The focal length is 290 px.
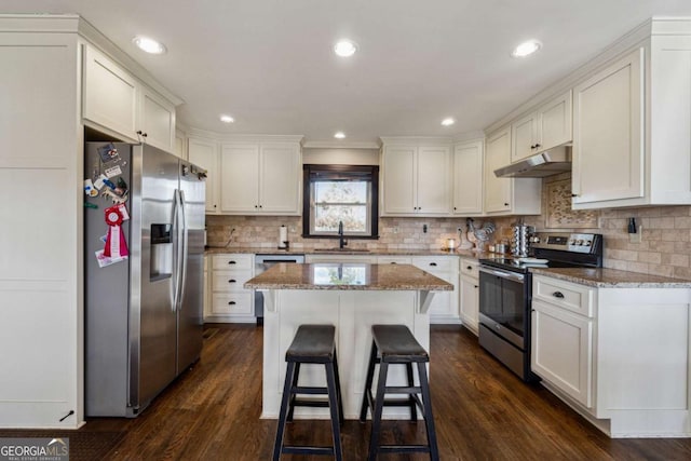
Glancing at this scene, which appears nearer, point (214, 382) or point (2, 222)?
point (2, 222)

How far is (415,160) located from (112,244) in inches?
134

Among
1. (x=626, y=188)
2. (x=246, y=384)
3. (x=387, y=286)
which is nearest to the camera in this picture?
(x=387, y=286)

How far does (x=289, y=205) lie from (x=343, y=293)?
2.36 m

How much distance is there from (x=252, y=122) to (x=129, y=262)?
2.19m

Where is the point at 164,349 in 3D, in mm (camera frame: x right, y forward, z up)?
(-1332, 2143, -875)

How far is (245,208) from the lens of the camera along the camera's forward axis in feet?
13.1

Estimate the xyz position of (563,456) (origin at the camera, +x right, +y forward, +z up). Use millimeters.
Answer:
(1197, 1601, -1242)

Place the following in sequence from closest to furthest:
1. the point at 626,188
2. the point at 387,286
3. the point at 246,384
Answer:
the point at 387,286 < the point at 626,188 < the point at 246,384

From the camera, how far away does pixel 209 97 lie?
2.79 m

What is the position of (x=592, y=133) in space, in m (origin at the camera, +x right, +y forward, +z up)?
(1.81, 2.14, 0.71)

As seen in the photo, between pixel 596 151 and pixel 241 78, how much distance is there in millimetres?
2783

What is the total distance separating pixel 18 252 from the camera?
1751mm

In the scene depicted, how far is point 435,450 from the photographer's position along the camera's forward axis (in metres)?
1.38

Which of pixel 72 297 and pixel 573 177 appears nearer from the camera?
pixel 72 297

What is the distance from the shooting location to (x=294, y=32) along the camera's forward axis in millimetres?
1824

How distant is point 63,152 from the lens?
1768mm

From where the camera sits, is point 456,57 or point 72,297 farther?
point 456,57

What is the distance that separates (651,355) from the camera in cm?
175

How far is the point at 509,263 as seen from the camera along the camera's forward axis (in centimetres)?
264

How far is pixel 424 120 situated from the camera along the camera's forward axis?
3.33 meters

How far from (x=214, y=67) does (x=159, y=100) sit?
0.75 m

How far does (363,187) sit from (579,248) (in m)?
2.72
